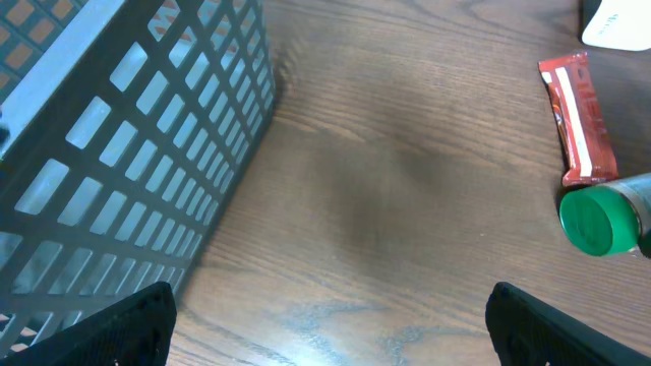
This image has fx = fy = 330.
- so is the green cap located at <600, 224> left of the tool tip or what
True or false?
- false
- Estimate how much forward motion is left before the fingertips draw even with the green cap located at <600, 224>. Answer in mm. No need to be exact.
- about 182 mm
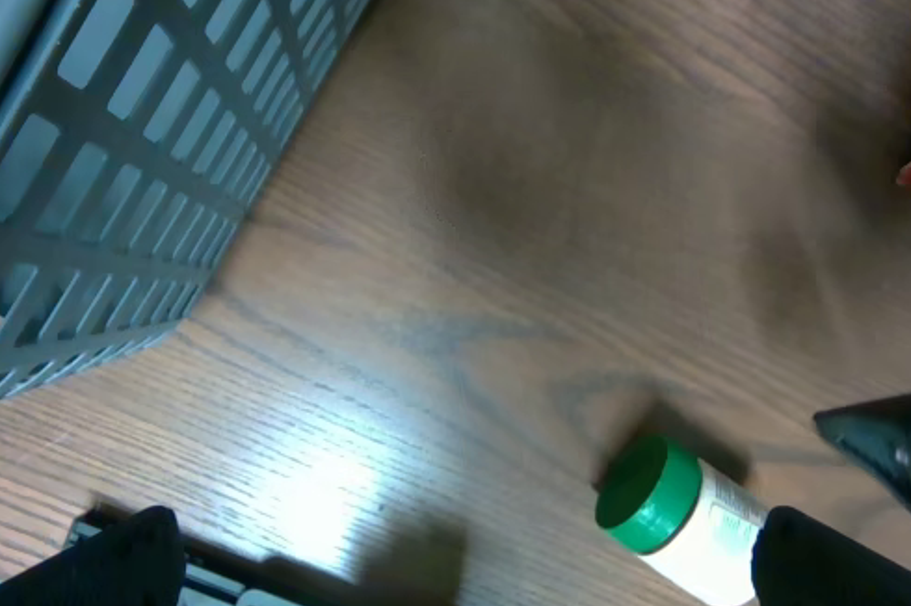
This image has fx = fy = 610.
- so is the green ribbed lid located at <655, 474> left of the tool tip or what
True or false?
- false
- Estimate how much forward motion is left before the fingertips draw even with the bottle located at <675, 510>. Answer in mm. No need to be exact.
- about 168 mm
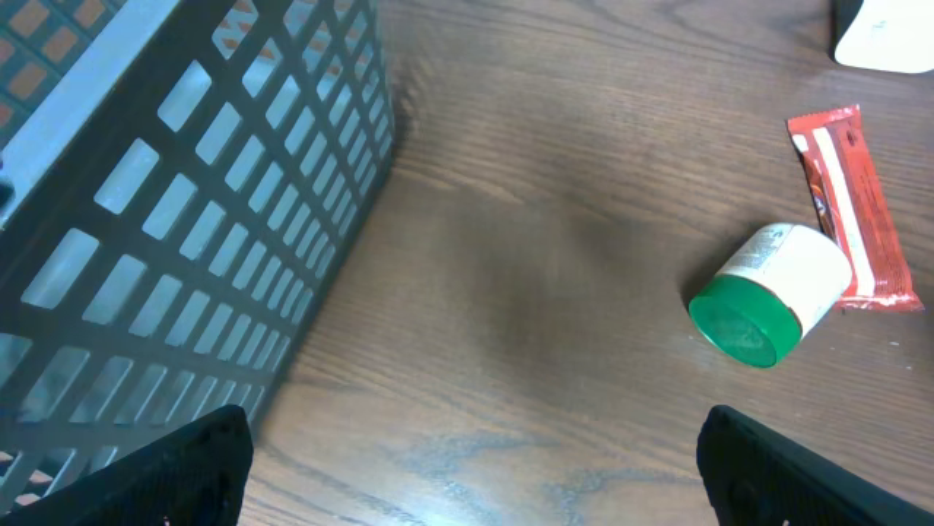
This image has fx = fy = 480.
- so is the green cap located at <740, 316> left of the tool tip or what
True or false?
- false
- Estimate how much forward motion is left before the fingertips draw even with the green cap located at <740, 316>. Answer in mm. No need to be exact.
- about 186 mm
